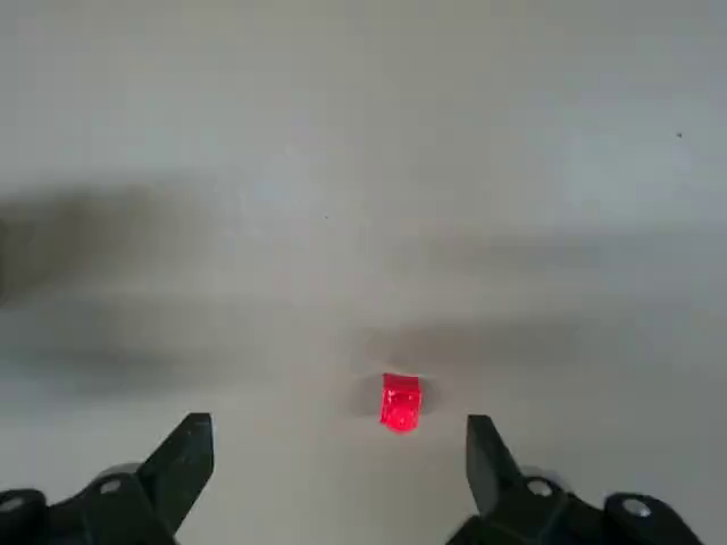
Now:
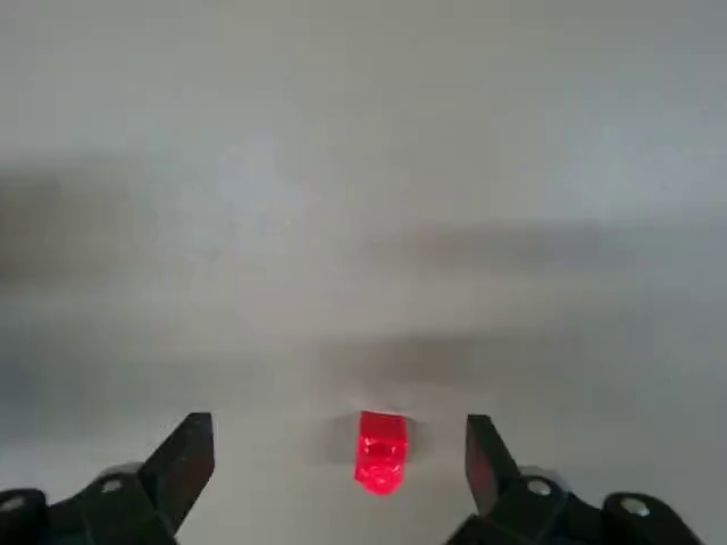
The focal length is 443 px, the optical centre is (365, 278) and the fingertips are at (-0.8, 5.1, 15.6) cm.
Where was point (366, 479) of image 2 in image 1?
[388, 421]
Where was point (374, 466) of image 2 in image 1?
[396, 410]
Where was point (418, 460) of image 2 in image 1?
[431, 412]
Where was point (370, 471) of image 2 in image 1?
[393, 415]
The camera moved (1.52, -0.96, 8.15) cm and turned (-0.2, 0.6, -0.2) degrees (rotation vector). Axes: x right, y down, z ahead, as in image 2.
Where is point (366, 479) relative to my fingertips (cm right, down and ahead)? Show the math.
Match in image 1: (388, 421)
Lens distortion: small
Without the rotation = (388, 421) rotated by (0.2, -0.6, 0.2) degrees = (383, 419)
Disparity in y = 419 − 479 = -60 px
Pixels from centre = 419 − 278 = 141 px
Depth = (focal length × move down − pixels from centre × move ahead) ÷ disparity = (443 × (-0.96) − 141 × 8.15) ÷ (-60) = (-425.28 − 1149.15) ÷ (-60) = -1574.43 ÷ (-60) = 26.2 cm
Right of the camera = (x − centre x) × depth ÷ focal length = (366 − 365) × 26.2 ÷ 443 = 0.1 cm
Down from the camera = (y − centre y) × depth ÷ focal length = (479 − 278) × 26.2 ÷ 443 = 11.9 cm
Offset = (right, down, depth) − fingertips = (0.1, 11.9, 26.2) − (-0.8, 5.1, 15.6) = (0.9, 6.8, 10.6) cm
Would the fingertips close on that exact spot? no
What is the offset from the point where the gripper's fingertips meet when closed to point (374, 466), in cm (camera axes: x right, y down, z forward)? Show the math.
Match in image 1: (396, 410)
Lens distortion: small
Without the rotation = (396, 410) rotated by (0.2, -0.6, 0.2) degrees = (391, 408)
Disparity in y = 408 − 466 = -58 px
Pixels from centre = 408 − 278 = 130 px
Depth = (focal length × move down − pixels from centre × move ahead) ÷ disparity = (443 × (-0.96) − 130 × 8.15) ÷ (-58) = (-425.28 − 1059.5) ÷ (-58) = -1484.78 ÷ (-58) = 25.6 cm
Right of the camera = (x − centre x) × depth ÷ focal length = (374 − 365) × 25.6 ÷ 443 = 0.5 cm
Down from the camera = (y − centre y) × depth ÷ focal length = (466 − 278) × 25.6 ÷ 443 = 10.9 cm
Offset = (right, down, depth) − fingertips = (0.5, 10.9, 25.6) − (-0.8, 5.1, 15.6) = (1.3, 5.8, 10.0) cm
Would the fingertips close on that exact spot? no
